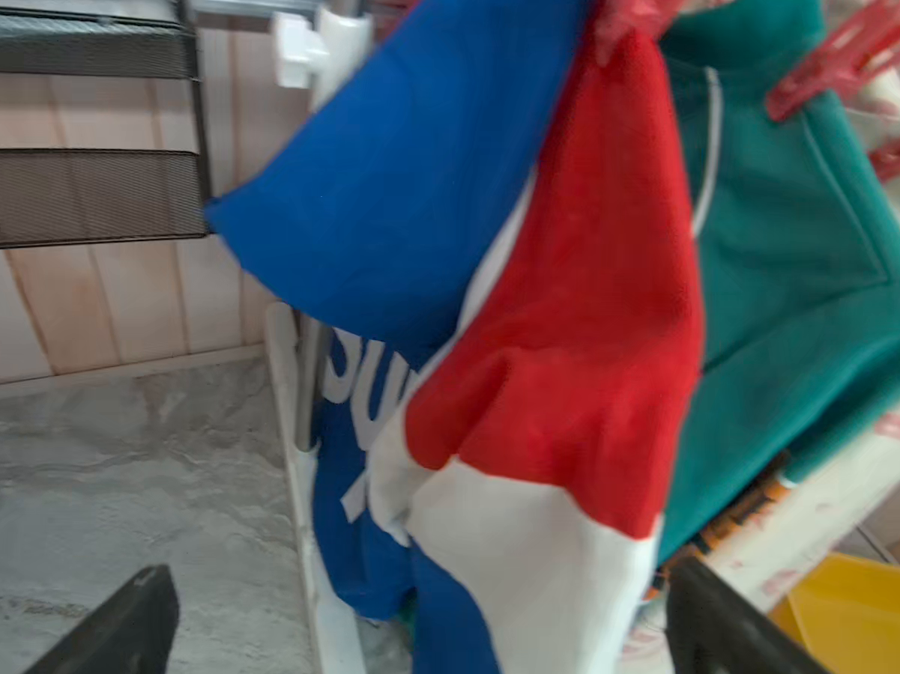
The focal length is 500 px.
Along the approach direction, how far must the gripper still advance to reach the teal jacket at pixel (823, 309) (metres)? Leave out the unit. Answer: 0.087
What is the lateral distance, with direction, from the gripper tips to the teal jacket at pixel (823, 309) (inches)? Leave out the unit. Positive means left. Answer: -5.4
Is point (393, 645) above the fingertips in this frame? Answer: no
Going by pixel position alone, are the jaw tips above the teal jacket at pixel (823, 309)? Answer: no
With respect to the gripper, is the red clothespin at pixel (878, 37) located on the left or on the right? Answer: right
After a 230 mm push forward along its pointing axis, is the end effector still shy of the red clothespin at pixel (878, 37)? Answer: no
